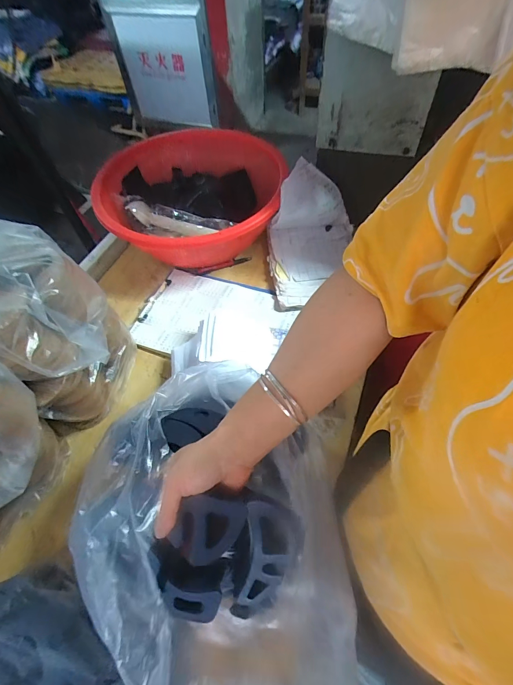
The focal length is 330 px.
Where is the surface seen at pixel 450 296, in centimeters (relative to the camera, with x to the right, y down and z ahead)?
(12.7, -3.0, 21.3)

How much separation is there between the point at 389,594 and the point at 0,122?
1.327 metres

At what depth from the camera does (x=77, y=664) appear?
0.289 metres

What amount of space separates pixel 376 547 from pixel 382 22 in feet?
2.262

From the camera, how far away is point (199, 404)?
0.364 meters

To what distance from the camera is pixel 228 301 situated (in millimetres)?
680

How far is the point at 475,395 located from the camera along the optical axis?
0.171 m

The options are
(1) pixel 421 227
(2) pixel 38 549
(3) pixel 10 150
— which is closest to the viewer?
(1) pixel 421 227

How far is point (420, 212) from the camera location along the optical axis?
0.725 feet

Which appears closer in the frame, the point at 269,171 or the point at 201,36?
the point at 269,171

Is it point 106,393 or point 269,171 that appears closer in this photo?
point 106,393

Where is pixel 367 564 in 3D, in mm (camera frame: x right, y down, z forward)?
(104, 208, 305)

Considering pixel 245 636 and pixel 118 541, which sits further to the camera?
pixel 245 636

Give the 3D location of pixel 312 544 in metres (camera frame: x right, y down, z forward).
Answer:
(0.055, 0.196, 0.317)

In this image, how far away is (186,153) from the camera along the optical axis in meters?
0.888

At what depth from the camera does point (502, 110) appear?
0.545 ft

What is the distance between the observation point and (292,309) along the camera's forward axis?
0.653 m

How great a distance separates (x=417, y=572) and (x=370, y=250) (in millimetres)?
256

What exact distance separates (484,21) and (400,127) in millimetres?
174

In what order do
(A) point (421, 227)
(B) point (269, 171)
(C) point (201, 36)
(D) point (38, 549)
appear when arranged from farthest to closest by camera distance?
1. (C) point (201, 36)
2. (B) point (269, 171)
3. (D) point (38, 549)
4. (A) point (421, 227)

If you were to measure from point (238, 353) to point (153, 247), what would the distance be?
0.829 feet

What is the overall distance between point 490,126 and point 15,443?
1.729 ft

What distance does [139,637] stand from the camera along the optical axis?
0.817 ft
